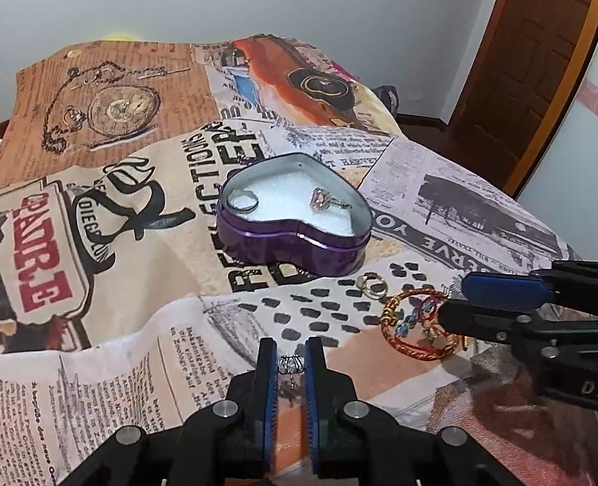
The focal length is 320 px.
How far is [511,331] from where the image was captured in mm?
113

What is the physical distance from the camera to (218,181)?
0.817 ft

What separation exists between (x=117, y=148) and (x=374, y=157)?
1.170ft

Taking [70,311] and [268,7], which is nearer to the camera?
[70,311]

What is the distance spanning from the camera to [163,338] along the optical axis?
0.140 metres

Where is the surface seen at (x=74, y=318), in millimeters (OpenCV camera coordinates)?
(-140, 44, 156)

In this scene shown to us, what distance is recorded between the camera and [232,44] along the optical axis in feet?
2.298

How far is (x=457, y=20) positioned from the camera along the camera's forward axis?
142.6 centimetres

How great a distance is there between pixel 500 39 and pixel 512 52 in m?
0.118

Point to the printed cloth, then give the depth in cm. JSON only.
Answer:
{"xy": [86, 256], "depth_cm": 19.5}

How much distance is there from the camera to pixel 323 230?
183 millimetres

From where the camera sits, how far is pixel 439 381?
147 mm

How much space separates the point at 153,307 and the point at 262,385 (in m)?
0.101

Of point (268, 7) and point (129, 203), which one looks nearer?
point (129, 203)

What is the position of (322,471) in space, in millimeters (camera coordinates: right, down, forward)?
(6, 55, 63)

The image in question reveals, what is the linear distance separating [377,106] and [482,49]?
161.4 centimetres

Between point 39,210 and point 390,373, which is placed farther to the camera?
point 39,210

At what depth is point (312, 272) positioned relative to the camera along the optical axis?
0.668 ft
